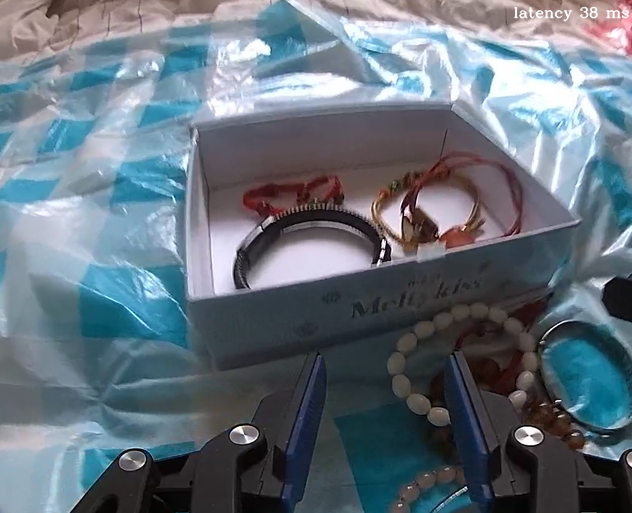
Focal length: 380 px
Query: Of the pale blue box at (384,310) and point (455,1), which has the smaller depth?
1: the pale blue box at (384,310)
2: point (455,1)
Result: 1: the pale blue box at (384,310)
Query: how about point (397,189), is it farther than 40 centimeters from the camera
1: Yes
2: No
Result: 2: No
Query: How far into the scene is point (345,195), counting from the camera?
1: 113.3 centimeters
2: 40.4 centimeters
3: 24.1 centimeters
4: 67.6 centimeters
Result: 3: 24.1 centimeters
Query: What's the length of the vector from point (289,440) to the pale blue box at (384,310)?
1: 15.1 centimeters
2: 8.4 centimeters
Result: 2: 8.4 centimeters
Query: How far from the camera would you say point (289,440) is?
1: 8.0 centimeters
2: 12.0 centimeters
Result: 1: 8.0 centimeters
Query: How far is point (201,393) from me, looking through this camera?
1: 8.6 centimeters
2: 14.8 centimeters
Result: 2: 14.8 centimeters
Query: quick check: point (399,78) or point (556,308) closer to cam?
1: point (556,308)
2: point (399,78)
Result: 1: point (556,308)
